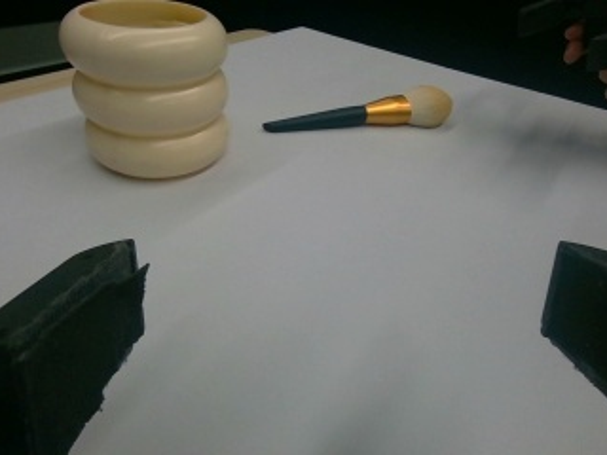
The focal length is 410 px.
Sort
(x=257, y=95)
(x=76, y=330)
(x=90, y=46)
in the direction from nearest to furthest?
1. (x=76, y=330)
2. (x=90, y=46)
3. (x=257, y=95)

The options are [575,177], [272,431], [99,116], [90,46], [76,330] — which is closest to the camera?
[76,330]

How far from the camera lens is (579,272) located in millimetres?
78

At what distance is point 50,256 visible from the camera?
22.6 centimetres

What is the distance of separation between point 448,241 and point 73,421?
0.823ft

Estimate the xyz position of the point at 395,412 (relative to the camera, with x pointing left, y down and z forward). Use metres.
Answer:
(-0.040, 0.081, 0.178)

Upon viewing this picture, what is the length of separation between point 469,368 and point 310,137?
0.778 ft

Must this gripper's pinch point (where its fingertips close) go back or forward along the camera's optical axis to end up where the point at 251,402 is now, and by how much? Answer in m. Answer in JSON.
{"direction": "forward", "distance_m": 0.061}

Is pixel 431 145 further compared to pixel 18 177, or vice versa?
pixel 431 145

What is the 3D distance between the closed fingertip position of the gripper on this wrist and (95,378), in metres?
0.07

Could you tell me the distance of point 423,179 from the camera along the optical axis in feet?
1.09

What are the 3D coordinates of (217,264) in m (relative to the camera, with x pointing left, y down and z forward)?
(0.049, 0.021, 0.235)

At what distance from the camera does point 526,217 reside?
1.009ft

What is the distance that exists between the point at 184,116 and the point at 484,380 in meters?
0.23

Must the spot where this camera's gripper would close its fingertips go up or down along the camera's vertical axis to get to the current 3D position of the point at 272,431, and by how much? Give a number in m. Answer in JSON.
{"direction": "down", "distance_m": 0.075}

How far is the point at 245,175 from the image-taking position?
1.017 ft

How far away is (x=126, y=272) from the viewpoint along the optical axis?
7.6 cm

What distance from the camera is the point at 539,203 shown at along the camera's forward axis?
32.4cm

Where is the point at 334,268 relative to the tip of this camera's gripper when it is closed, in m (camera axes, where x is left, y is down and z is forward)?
(-0.008, 0.017, 0.130)

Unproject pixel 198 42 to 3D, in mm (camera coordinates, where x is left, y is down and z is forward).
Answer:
(64, -113, 251)

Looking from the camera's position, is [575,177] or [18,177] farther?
[575,177]

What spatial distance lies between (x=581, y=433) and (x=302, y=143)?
272 mm

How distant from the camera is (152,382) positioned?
0.18 m

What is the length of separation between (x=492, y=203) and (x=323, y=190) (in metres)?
0.13

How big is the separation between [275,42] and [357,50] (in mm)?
117

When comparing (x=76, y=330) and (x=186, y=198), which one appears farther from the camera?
(x=186, y=198)

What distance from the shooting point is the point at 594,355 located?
76 millimetres
